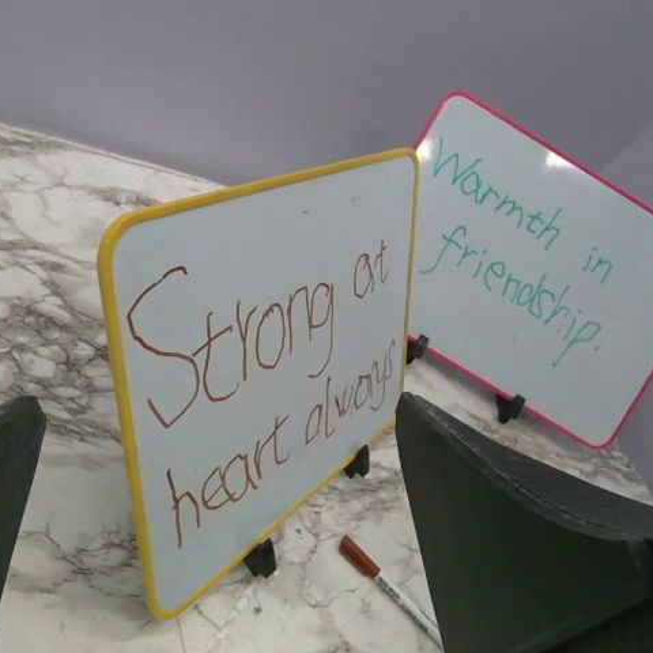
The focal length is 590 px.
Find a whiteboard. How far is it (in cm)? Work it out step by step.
Location: (563, 279)
Edge pixels: (465, 370), (589, 172)
Size in pixels = √((589 − 465)² + (370 − 172)²) = 234 px
Physical size ≈ 29.2 cm
Depth = focal length × physical size / size in pixels = 590 × 29.2 / 234 = 73.6 cm
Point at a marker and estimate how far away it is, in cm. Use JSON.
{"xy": [350, 550], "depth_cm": 51.8}
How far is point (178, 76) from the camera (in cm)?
71.4
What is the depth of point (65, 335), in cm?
54.2
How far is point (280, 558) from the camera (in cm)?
49.1
